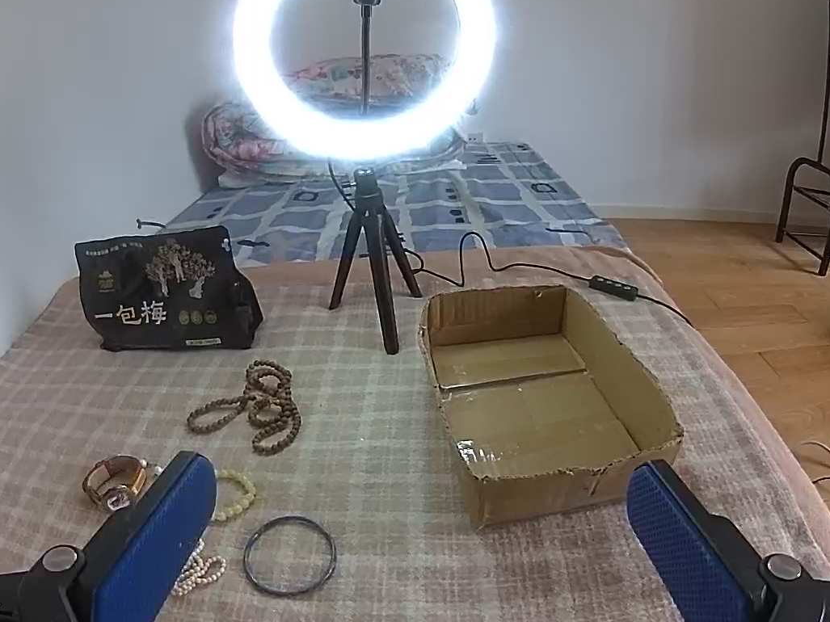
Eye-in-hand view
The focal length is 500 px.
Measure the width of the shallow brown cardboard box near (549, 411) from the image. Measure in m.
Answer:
0.184 m.
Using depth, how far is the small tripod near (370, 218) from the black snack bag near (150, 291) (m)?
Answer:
0.286 m.
